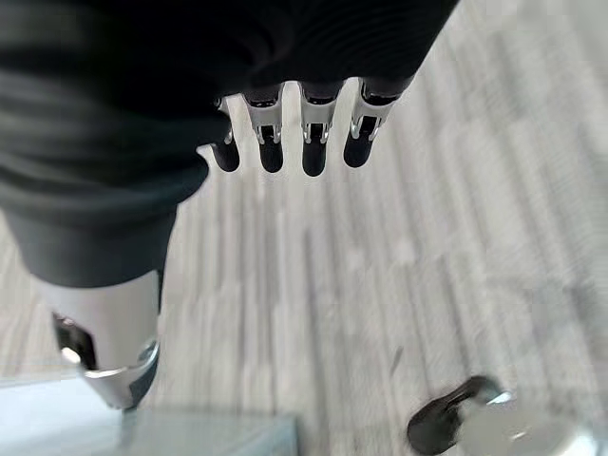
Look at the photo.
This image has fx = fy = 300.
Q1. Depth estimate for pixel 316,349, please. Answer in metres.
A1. 0.672 m

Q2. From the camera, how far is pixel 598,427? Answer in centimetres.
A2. 42.6 cm

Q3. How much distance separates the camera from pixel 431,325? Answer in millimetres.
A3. 574 mm

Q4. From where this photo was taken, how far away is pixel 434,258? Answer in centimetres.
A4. 59.7 cm

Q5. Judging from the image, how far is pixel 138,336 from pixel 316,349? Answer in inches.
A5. 25.5 in

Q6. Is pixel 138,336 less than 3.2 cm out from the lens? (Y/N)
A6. N

